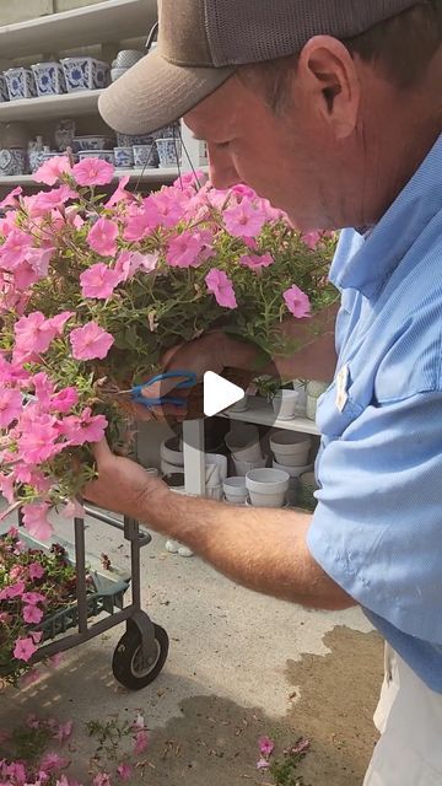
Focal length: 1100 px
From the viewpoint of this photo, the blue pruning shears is 1.4 meters away.
